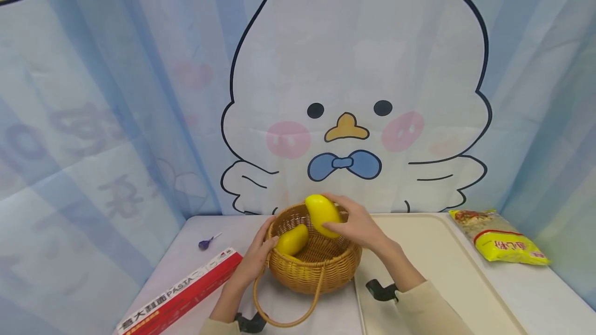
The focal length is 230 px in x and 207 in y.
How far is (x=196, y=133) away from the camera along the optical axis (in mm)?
570

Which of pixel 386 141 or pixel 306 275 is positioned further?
pixel 386 141

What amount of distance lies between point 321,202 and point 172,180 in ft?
1.565

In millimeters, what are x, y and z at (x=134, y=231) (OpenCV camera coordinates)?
(-402, 171, 562)

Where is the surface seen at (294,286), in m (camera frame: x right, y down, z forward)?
(-0.004, 0.271, 0.471)

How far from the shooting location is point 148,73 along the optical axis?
0.507m

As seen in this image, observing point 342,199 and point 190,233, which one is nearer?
point 342,199

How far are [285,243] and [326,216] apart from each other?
0.538 ft

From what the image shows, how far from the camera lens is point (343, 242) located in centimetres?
60.4

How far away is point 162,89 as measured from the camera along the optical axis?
53.5 cm

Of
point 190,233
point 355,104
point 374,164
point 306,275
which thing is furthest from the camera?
point 190,233

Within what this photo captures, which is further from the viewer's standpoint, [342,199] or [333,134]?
[333,134]

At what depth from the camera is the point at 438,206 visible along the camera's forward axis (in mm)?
715

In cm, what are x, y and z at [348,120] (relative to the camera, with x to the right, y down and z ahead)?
(13.6, -14.1, 59.0)

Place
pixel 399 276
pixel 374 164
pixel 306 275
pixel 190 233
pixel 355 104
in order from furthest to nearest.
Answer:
1. pixel 190 233
2. pixel 374 164
3. pixel 355 104
4. pixel 306 275
5. pixel 399 276

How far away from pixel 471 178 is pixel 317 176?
43.6 cm

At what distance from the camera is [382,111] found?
531mm

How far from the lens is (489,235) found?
0.580 metres

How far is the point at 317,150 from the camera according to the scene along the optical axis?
23.87 inches

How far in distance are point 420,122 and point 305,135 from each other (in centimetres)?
29.5

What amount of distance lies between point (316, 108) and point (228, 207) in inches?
17.95

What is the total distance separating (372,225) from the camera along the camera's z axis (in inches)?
17.31

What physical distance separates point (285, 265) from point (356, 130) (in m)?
0.402
